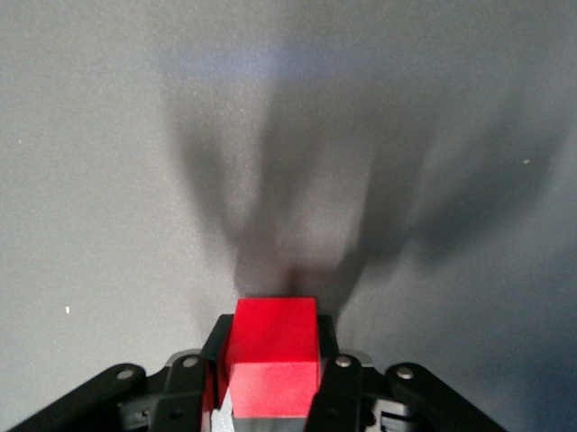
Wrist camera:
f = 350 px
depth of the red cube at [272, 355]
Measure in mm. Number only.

132

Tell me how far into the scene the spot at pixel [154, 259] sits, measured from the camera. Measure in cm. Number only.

15.5

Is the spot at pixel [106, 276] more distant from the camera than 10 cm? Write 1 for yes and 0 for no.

1

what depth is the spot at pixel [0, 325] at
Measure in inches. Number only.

7.2

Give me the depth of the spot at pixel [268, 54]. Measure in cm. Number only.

11.0

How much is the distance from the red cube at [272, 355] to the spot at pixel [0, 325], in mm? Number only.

157

